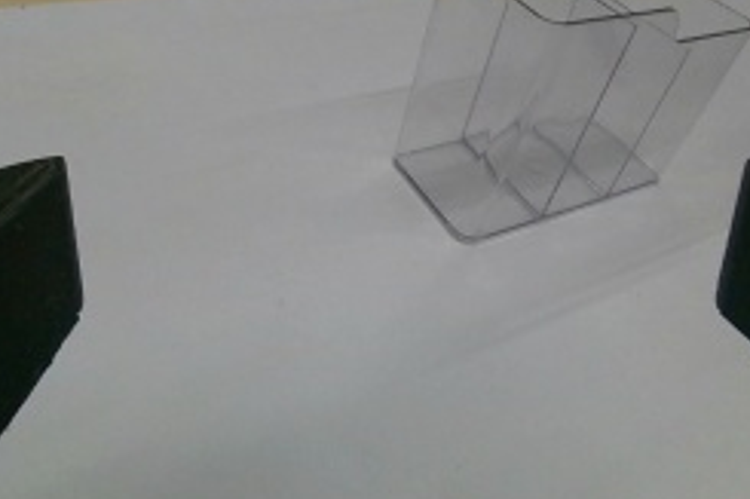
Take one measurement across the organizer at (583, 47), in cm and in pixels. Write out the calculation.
Real size ≈ 13.1 cm
Opposite edges: (412, 96), (724, 72)
Apparent size = √((724 - 412)² + (96 - 72)²) = 313 px
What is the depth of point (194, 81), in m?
0.327
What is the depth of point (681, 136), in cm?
30.5
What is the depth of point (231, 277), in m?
0.240
